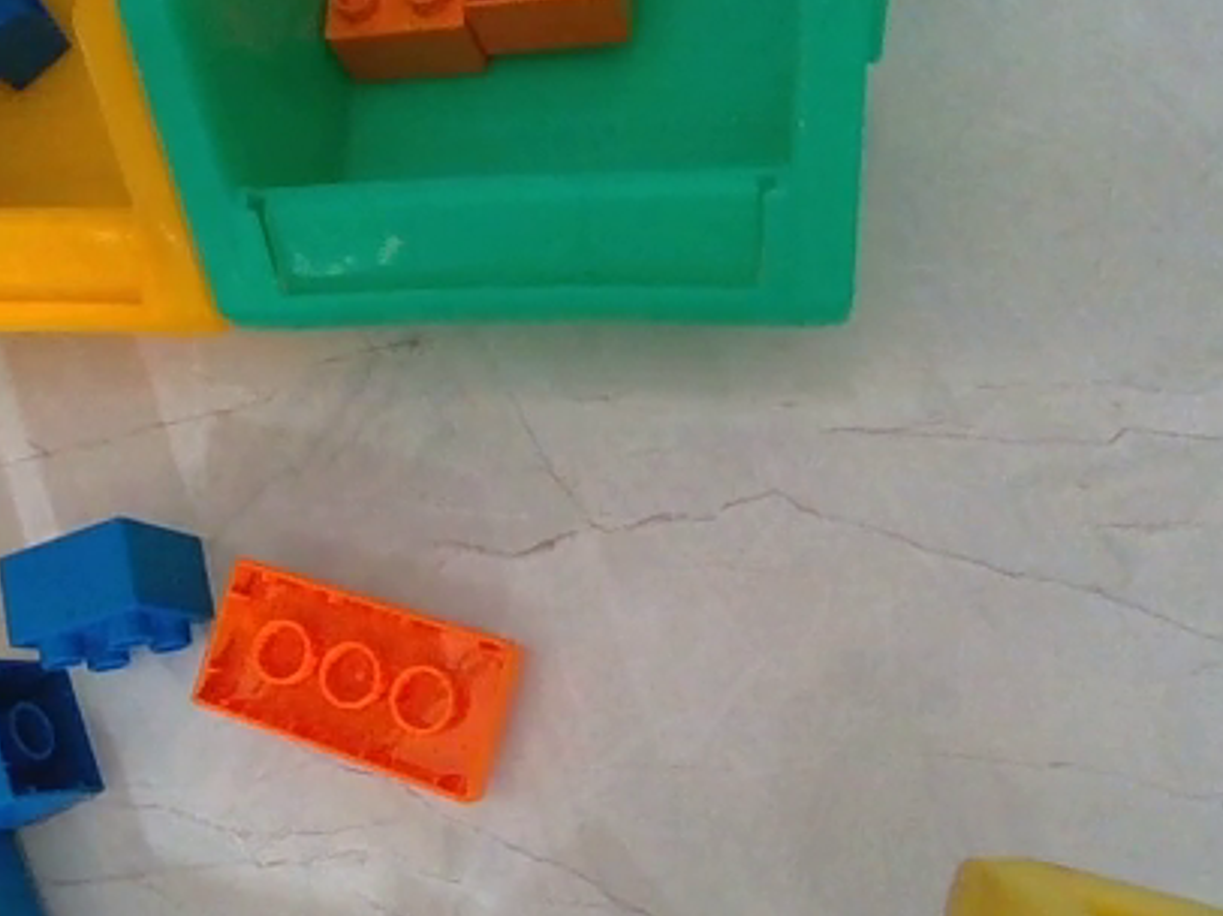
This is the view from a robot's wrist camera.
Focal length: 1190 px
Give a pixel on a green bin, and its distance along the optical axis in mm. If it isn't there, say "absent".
[519, 251], 212 mm
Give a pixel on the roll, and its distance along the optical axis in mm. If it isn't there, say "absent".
absent
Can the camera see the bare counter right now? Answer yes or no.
Yes
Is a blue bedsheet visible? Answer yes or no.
No
